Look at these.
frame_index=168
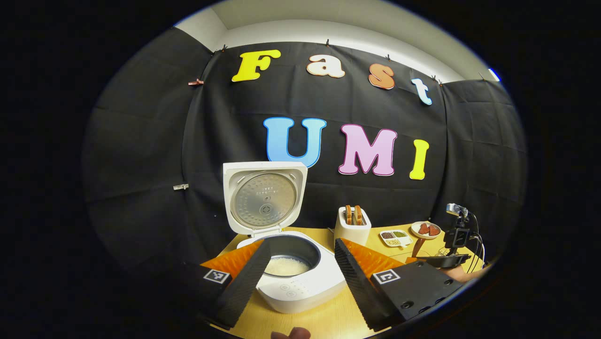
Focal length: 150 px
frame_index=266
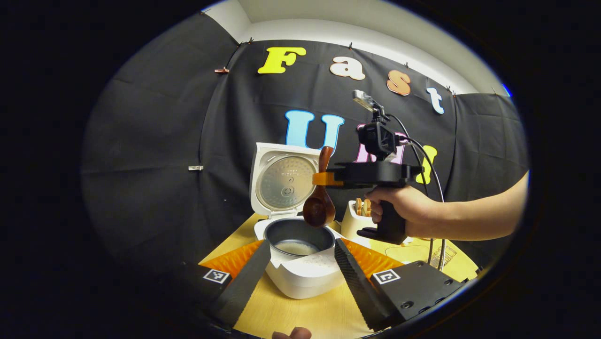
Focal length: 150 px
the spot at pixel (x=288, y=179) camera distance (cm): 45
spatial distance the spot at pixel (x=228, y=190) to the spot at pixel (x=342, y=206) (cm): 70
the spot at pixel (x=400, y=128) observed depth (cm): 75
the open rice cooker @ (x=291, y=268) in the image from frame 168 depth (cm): 40
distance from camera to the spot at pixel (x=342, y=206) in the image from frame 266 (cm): 85
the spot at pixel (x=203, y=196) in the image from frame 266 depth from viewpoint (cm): 82
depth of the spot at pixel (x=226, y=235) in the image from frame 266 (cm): 88
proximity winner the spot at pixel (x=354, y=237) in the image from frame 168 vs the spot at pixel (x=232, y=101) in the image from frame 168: spot at pixel (x=354, y=237) in the image from frame 168
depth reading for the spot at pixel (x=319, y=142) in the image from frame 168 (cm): 76
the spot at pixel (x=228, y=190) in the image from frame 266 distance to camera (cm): 85
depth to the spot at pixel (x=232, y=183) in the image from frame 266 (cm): 84
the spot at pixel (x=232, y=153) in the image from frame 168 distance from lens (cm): 76
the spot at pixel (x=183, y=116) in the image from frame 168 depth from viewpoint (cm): 64
